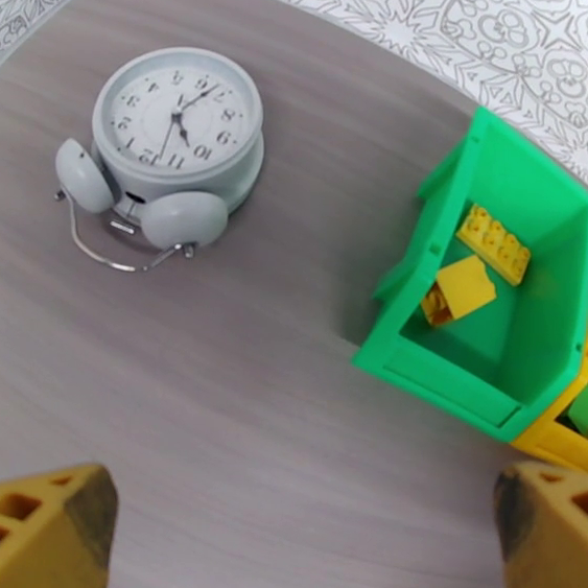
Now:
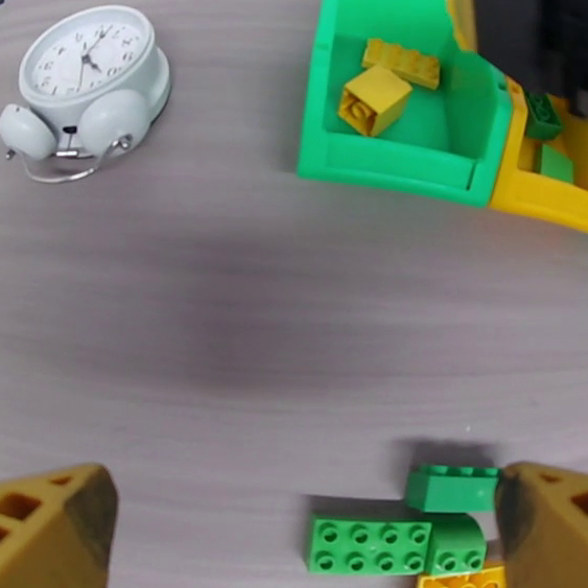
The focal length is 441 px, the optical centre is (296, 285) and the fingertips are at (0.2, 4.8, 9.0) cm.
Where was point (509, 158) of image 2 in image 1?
[550, 413]
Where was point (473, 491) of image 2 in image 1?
out of view
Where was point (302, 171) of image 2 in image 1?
[358, 363]
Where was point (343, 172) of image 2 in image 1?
[396, 379]
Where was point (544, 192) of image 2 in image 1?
[563, 443]
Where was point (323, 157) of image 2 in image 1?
[385, 359]
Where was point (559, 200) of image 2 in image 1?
[571, 451]
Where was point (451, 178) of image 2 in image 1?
[490, 413]
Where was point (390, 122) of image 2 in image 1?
[458, 315]
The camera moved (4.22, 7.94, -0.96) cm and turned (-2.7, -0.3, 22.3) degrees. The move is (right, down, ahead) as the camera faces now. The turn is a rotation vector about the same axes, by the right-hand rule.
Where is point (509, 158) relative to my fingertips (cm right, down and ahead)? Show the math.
Same point in image 1: (550, 413)
Lens distortion: too large to triangulate
Depth by eye ≈ 23.3 cm
Right of the camera ≈ 12.8 cm
Down from the camera ≈ -7.6 cm
Offset = (right, down, depth) - fingertips = (12.8, -7.6, 23.3) - (0.2, 4.8, 9.0) = (12.6, -12.4, 14.3) cm
Between the fingers? no
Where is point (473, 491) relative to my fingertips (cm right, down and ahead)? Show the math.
Same point in image 1: out of view, so can't triangulate
Depth by eye ≈ 19.5 cm
Right of the camera ≈ 9.2 cm
Down from the camera ≈ 10.8 cm
Offset = (right, down, depth) - fingertips = (9.2, 10.8, 19.5) - (0.2, 4.8, 9.0) = (9.0, 6.0, 10.5) cm
Between the fingers? no
